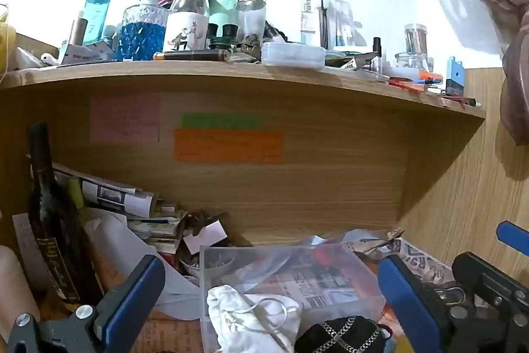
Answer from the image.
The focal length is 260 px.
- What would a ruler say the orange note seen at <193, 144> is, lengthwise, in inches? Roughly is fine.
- Approximately 8 inches.
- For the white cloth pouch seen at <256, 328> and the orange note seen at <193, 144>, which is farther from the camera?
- The orange note, by depth.
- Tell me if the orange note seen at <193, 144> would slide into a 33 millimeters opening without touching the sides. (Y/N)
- N
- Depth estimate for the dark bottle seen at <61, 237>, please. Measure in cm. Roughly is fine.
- The dark bottle seen at <61, 237> sits about 23 centimeters away.
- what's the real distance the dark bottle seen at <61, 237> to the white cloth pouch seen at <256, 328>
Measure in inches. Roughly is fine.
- My estimate is 10 inches.
